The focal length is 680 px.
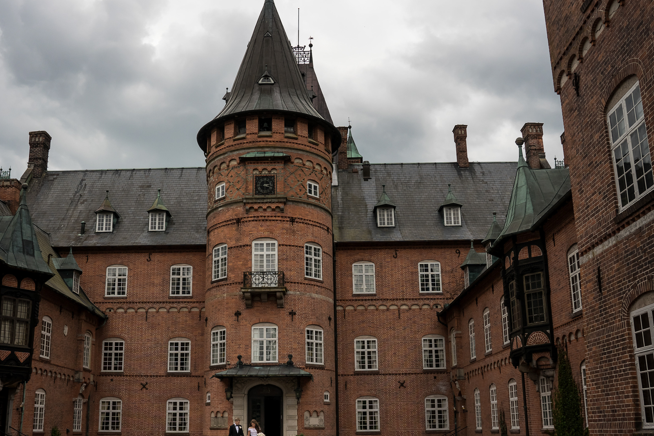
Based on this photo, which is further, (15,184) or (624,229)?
(15,184)

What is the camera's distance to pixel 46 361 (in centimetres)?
2698

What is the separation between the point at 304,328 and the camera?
28848 mm

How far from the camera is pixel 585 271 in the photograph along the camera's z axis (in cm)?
1168

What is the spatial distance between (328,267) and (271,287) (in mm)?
3810

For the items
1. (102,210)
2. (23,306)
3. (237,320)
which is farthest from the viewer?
(102,210)

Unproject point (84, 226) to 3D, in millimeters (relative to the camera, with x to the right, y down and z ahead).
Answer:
(-12453, 413, 34830)

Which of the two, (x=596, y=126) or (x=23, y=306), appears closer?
(x=596, y=126)

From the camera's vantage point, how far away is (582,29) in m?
11.5

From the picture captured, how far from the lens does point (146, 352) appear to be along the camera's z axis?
106 feet

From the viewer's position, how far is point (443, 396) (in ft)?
105

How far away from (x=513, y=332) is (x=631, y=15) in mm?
13331

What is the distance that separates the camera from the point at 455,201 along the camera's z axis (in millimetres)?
34621

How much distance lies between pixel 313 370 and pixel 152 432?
28.6 feet

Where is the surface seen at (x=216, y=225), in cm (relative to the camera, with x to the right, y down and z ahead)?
(-498, 34, 3065)

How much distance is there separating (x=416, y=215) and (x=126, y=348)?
52.1 ft

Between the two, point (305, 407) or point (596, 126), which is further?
point (305, 407)

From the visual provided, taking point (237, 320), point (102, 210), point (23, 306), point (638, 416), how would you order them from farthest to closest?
point (102, 210), point (237, 320), point (23, 306), point (638, 416)

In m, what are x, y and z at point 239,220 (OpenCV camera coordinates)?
(-3.84, 0.13, 29.76)

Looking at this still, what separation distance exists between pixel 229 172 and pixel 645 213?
75.6ft

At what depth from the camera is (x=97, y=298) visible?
32.9 m

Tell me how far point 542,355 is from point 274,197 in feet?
45.2

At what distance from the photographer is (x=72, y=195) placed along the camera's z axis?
37162 mm
